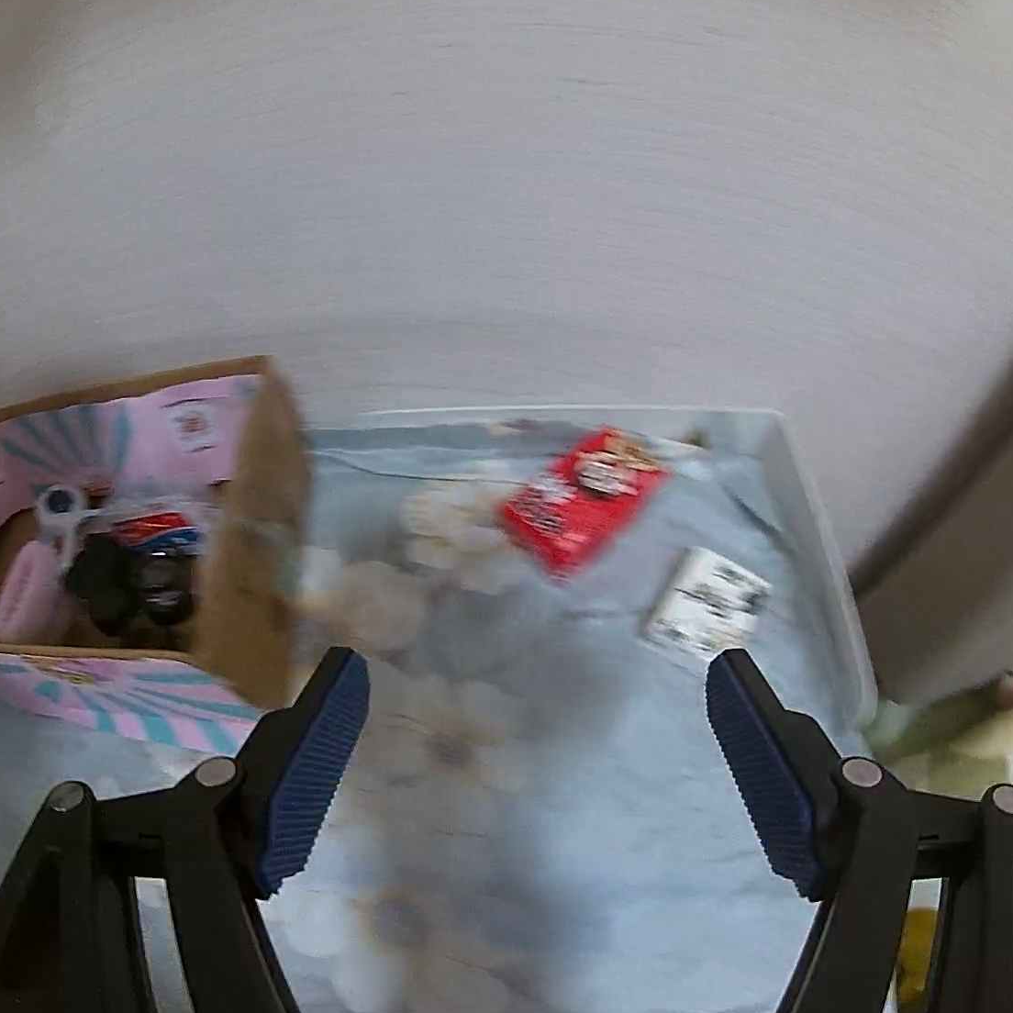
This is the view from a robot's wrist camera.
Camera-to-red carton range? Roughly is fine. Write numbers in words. Two hundred ninety-three millimetres.
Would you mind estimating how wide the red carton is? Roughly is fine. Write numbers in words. Forty-nine millimetres.
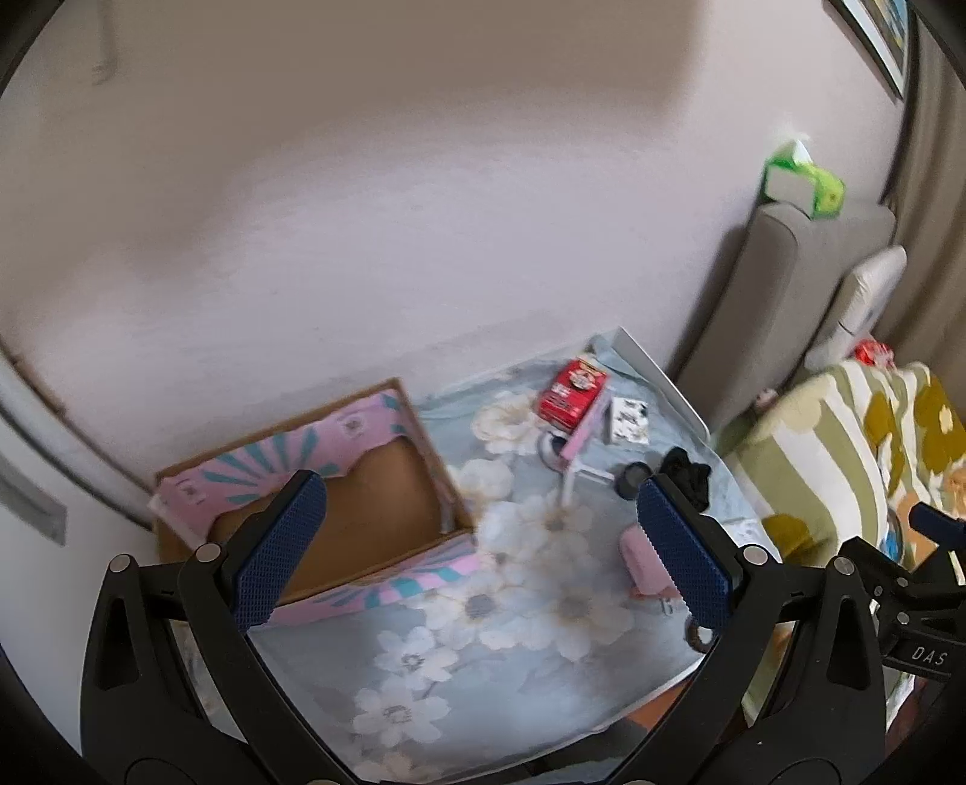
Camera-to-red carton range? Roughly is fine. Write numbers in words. Four hundred twenty-four millimetres.
